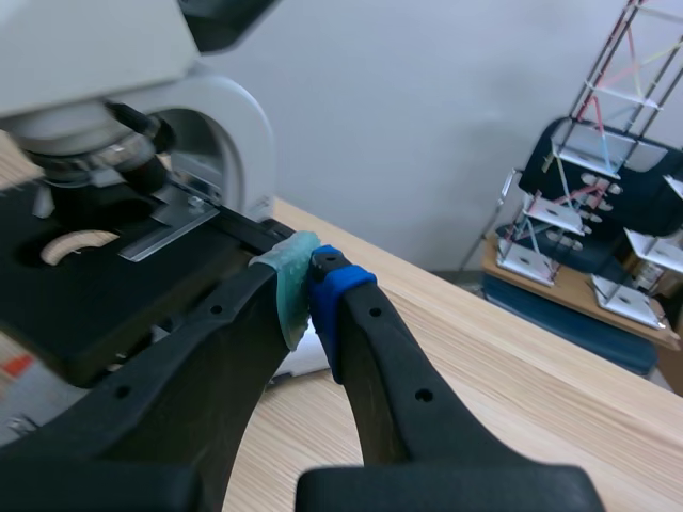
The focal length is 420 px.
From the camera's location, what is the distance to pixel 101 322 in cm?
19.2

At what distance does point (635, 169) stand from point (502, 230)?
1.258ft

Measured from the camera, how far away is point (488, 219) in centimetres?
154.4

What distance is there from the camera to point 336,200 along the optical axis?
1.352 m

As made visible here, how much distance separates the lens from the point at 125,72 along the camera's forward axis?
17.5 centimetres

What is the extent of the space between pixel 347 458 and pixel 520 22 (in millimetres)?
1182

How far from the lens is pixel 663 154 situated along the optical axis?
100.4 centimetres

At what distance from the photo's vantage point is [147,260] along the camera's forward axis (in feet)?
0.740

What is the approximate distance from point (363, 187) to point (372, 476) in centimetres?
132.0

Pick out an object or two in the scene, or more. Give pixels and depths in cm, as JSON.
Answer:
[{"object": "dark tube", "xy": [229, 16], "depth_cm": 21.5}]

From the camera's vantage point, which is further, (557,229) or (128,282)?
(557,229)

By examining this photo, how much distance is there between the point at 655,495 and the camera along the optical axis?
0.388m

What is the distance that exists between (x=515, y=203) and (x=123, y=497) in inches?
60.95

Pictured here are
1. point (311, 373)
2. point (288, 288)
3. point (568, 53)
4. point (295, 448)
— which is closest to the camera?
point (288, 288)

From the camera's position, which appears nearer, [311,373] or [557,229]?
[311,373]

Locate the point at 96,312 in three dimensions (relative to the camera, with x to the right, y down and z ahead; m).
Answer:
(-0.119, 0.028, 0.195)

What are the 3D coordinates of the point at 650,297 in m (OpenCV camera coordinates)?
(0.834, 0.120, 1.138)

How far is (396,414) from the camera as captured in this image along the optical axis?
62mm
